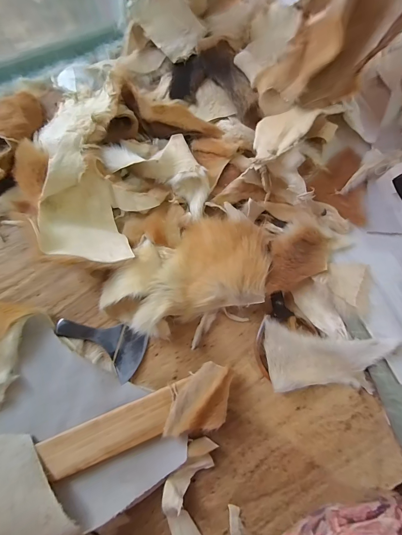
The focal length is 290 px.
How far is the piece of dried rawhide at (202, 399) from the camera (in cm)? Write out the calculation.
Opposite edges: (214, 362), (190, 435)
Real span ≈ 10.2 cm
Span in pixels = sqrt((214 - 190)^2 + (435 - 362)^2) = 77 px
Distance = focal length * real span / span in pixels = 290 * 10.2 / 77 = 38.4 cm
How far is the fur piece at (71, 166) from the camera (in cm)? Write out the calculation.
Opposite edges: (69, 98), (90, 260)
Real span ≈ 24.3 cm
Span in pixels = sqrt((90 - 69)^2 + (260 - 98)^2) = 163 px
Distance = focal length * real span / span in pixels = 290 * 24.3 / 163 = 43.2 cm
